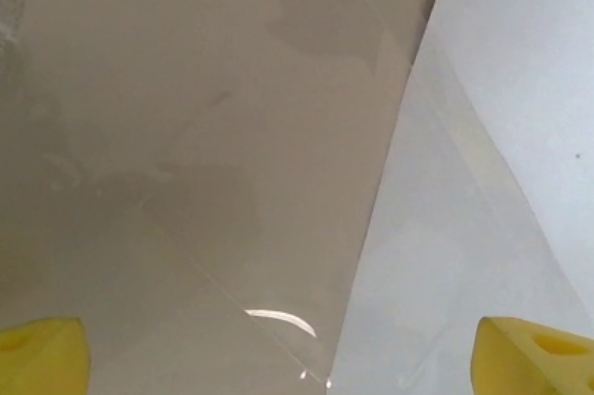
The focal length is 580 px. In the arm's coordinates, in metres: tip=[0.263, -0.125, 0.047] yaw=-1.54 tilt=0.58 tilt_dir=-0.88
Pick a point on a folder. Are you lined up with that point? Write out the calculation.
Folder: at (206, 75)
Where the gripper would land: (205, 281)
Offset right in the image ≈ 0.001 m
Offset up in the image ≈ 0.044 m
Image right, in the arm's axes = (cos(yaw), sin(yaw)) = (cos(-1.54), sin(-1.54)) = (0.031, -1.000)
Image up, in the arm's axes = (-sin(yaw), cos(yaw)) = (1.000, 0.031)
Move = offset right * image right + offset up * image up = 0.001 * (0.031, -1.000) + 0.044 * (1.000, 0.031) = (0.044, 0.000) m
Target = tip + move = (0.263, -0.125) + (0.044, 0.000) = (0.307, -0.125) m
Distance to move = sqrt(0.044^2 + 0.000^2) = 0.044 m
Lined up (within 0.02 m)? 0.044 >= 0.02, so no
